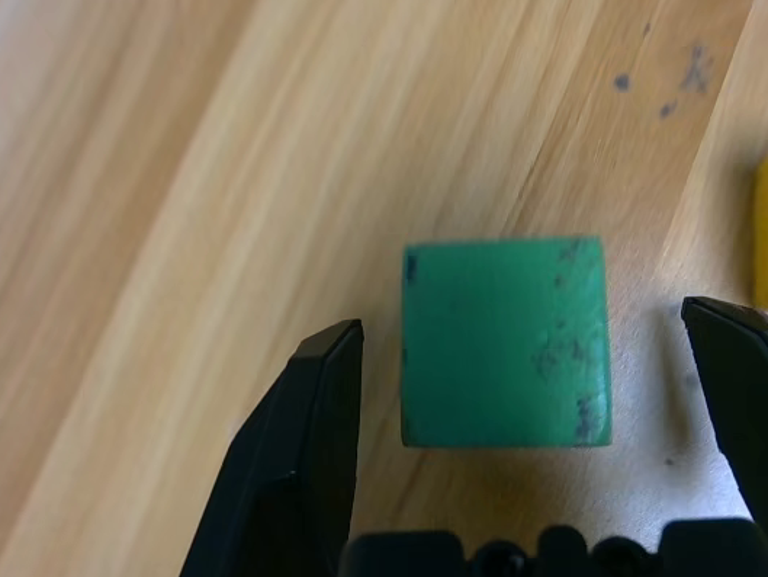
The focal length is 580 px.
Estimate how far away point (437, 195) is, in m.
0.158
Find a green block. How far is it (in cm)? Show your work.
Location: (504, 317)
Edge pixels: (503, 241), (507, 445)
Apparent size = sqrt((507 - 503)^2 + (445 - 241)^2) = 204 px
Actual size: about 3.6 cm
Depth = focal length * actual size / apparent size = 580 * 3.6 / 204 = 10.2 cm
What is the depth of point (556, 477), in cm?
14.1
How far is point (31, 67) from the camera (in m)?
0.186
